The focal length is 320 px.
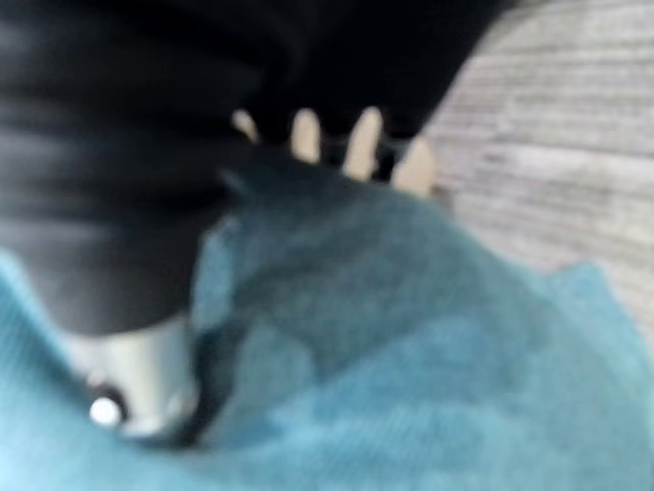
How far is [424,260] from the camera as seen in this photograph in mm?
102

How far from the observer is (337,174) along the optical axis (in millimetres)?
122

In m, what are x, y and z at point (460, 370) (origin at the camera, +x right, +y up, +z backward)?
(0.039, -0.029, -0.085)

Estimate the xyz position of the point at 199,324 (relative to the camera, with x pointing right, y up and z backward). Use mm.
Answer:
(-32, -18, -94)

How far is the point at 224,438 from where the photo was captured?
0.078 metres

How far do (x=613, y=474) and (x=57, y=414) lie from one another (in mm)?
140

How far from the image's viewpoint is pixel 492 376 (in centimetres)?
8.7

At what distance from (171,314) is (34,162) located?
3.5 cm

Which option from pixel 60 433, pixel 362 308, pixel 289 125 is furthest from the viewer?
pixel 289 125

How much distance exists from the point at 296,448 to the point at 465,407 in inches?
1.67

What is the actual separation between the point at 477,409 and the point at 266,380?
5.3 cm

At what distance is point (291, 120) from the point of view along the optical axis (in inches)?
4.40

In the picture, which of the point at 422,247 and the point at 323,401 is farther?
the point at 422,247

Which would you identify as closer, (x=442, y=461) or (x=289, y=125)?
(x=442, y=461)

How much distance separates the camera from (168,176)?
0.179 feet

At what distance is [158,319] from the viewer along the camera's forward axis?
66mm

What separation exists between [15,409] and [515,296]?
0.135 m

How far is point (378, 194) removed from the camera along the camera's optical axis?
115 millimetres

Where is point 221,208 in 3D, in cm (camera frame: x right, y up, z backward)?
(-1.8, 1.1, -6.6)

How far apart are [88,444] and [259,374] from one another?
0.037 metres

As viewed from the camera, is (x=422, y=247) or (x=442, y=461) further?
(x=422, y=247)

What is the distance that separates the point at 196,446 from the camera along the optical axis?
0.254 feet

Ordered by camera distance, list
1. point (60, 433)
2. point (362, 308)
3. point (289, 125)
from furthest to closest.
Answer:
1. point (289, 125)
2. point (362, 308)
3. point (60, 433)
